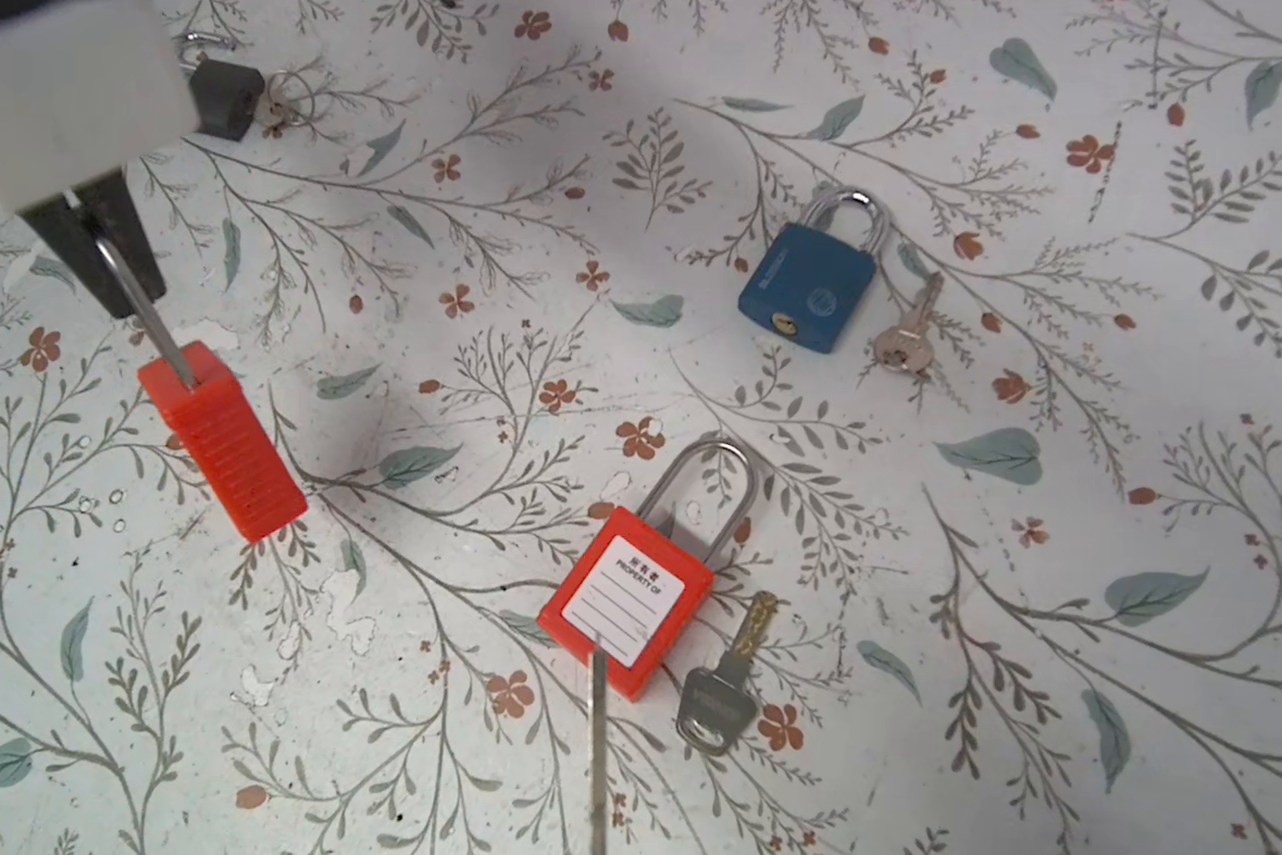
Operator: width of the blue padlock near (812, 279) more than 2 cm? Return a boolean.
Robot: True
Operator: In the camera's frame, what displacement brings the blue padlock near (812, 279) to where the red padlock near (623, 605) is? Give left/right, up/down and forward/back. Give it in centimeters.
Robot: 6.8 to the left, 10.5 down and 3.2 back
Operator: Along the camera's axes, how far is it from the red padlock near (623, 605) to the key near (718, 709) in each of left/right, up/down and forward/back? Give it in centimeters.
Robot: 3.0 to the right, 3.2 down and 0.5 forward
